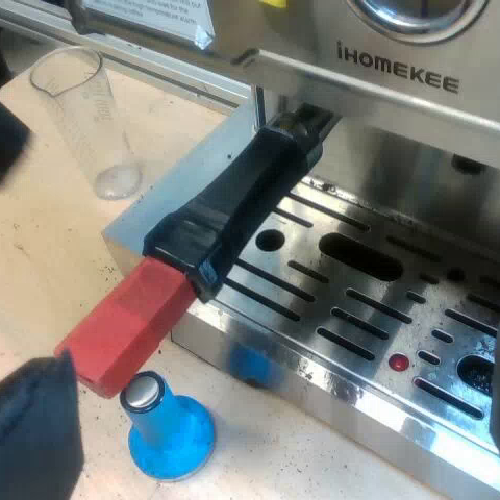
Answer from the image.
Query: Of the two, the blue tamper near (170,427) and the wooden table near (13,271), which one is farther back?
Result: wooden table
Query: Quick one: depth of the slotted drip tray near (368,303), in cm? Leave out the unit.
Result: 37.2
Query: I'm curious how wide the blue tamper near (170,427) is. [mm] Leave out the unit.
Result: 47
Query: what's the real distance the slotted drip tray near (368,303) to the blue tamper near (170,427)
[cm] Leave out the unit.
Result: 13.2
